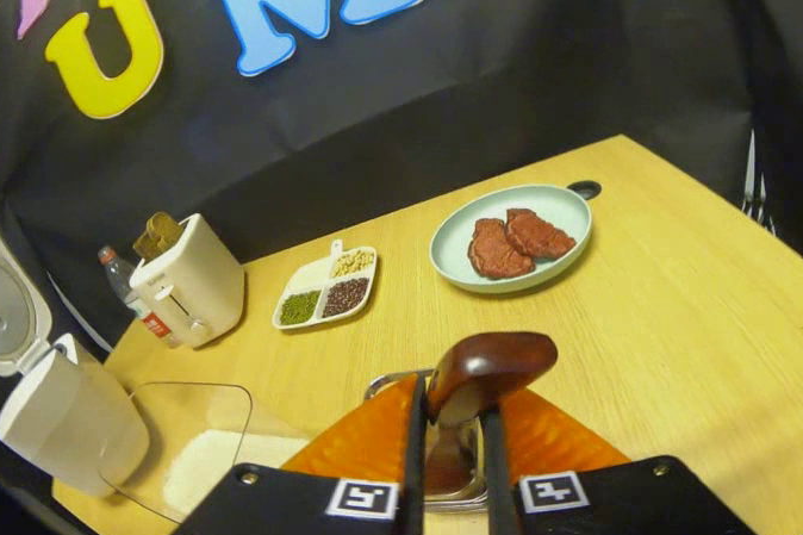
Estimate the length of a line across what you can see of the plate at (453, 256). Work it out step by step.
Actual span ≈ 19.5 cm
Edge pixels: (430, 260), (592, 220)
Span in the image = √((592 - 430)² + (260 - 220)²) = 167 px
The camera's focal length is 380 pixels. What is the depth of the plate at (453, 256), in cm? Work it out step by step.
Depth = focal length · actual span / span in the image = 380 · 19.5 / 167 = 44.4 cm
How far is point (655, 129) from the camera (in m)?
0.595
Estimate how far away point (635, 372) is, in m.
0.239
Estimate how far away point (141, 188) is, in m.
0.611
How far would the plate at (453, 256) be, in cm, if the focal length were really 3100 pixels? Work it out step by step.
Depth = focal length · actual span / span in the image = 3100 · 19.5 / 167 = 362.0 cm
